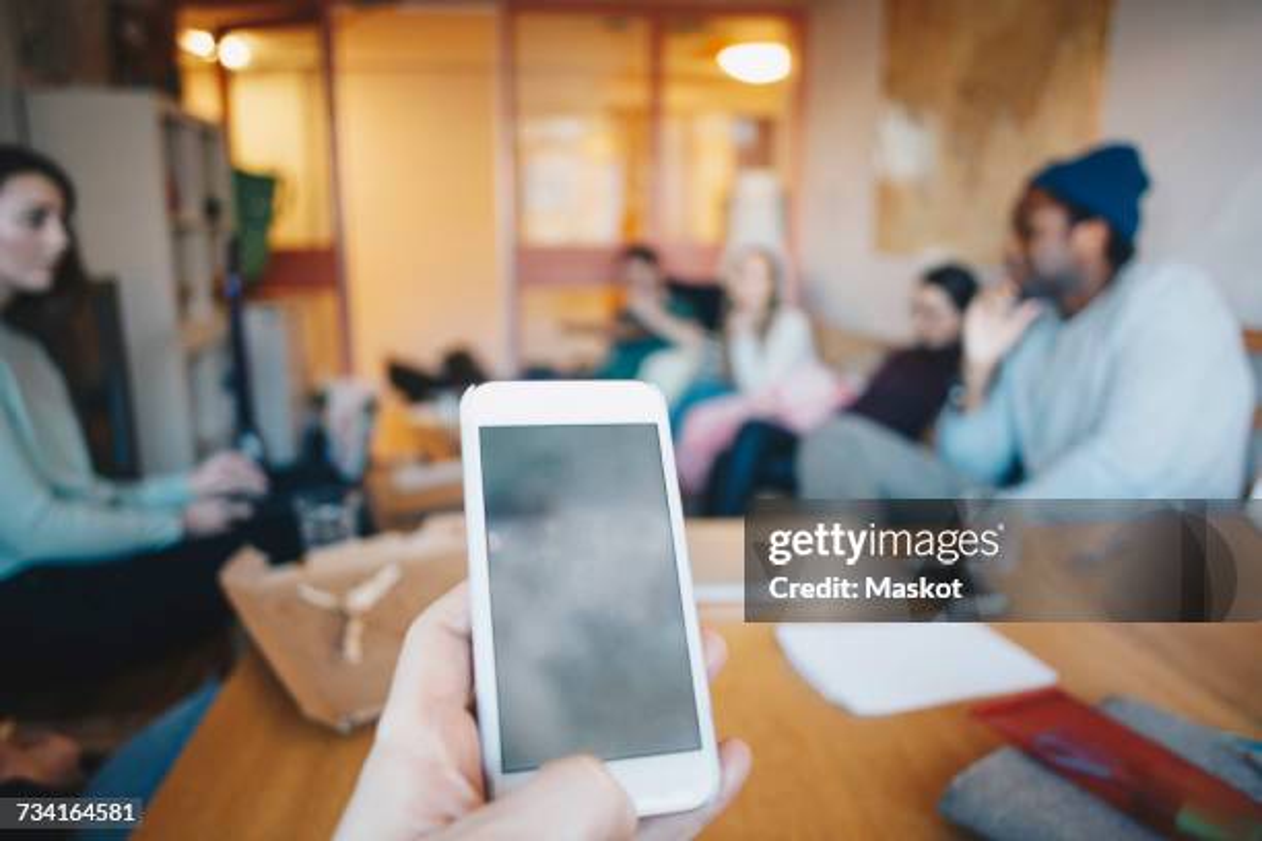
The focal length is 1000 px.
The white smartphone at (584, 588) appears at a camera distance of 12in.
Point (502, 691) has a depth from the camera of 12in.
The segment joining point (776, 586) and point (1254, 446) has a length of 7in.
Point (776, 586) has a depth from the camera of 13in.
